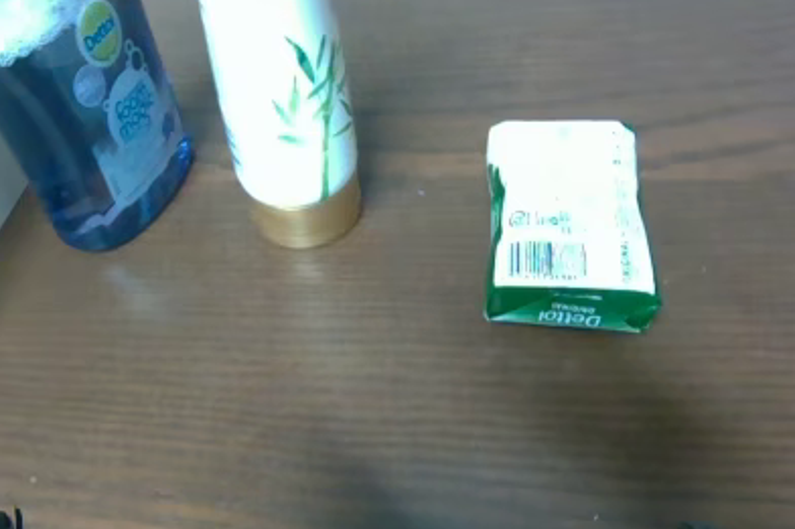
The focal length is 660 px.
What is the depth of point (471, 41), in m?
0.347
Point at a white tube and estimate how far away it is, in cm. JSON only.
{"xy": [286, 92], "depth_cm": 21.7}
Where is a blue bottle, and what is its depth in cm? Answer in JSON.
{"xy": [92, 112], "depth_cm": 24.3}
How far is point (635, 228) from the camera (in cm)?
22.9
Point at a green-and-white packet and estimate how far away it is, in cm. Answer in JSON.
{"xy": [568, 228], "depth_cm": 23.1}
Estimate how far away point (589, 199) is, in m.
0.238
